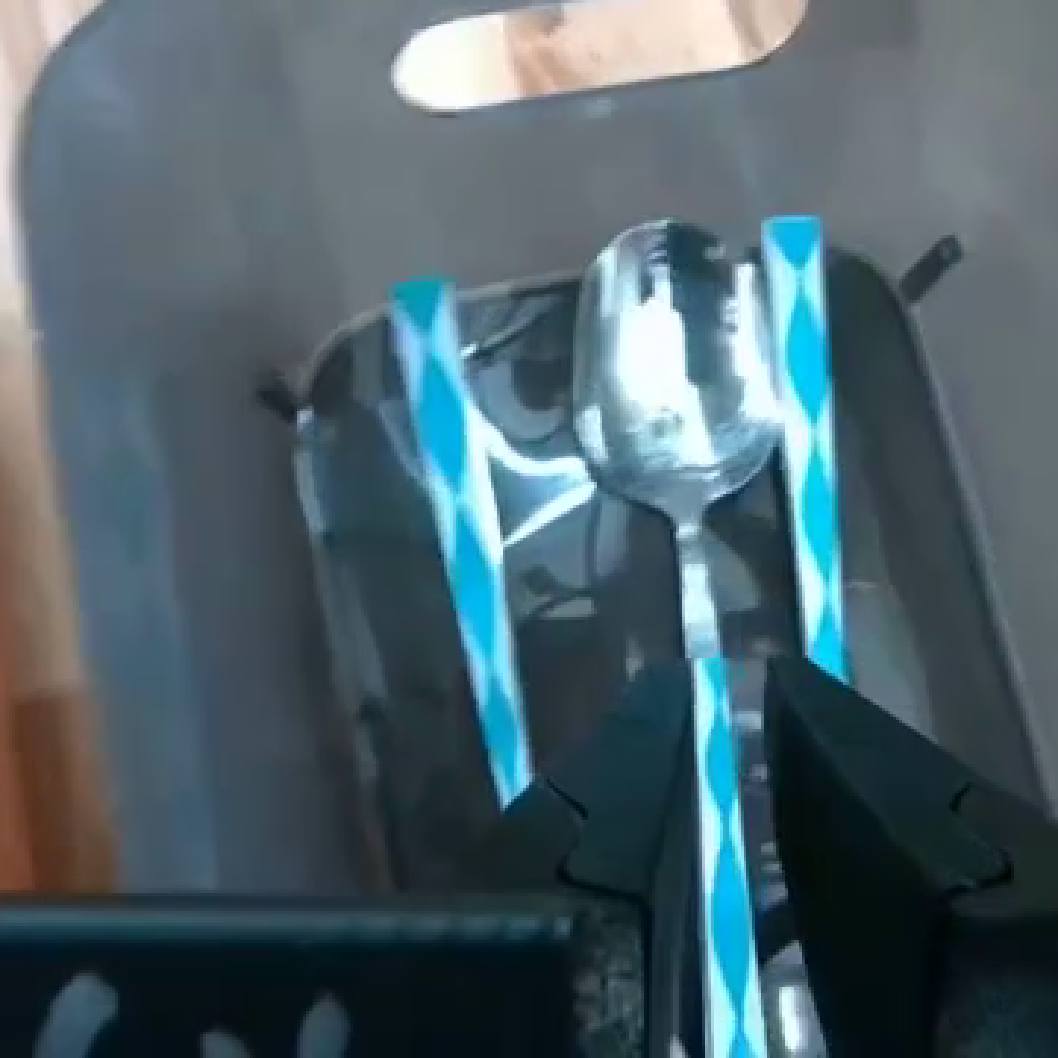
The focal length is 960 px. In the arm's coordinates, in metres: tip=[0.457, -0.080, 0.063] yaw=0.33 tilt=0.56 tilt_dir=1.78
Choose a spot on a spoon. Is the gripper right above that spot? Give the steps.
Spoon: at (689, 409)
Spot straight below the gripper: (680, 718)
Error right in the image ~ -0.002 m
Error up in the image ~ 0.047 m
Image right, in the arm's axes = (cos(yaw), sin(yaw)) = (cos(0.33), sin(0.33)) = (0.946, 0.324)
Image up, in the arm's axes = (-sin(yaw), cos(yaw)) = (-0.324, 0.946)
Move = error right * image right + error up * image up = -0.002 * (0.946, 0.324) + 0.047 * (-0.324, 0.946) = (-0.017, 0.044) m
Target = tip + move = (0.457, -0.080) + (-0.017, 0.044) = (0.440, -0.036) m
Distance to move = sqrt((-0.017)**2 + 0.044**2) = 0.047 m
Lined up (within 0.02 m)? 0.047 >= 0.02, so no
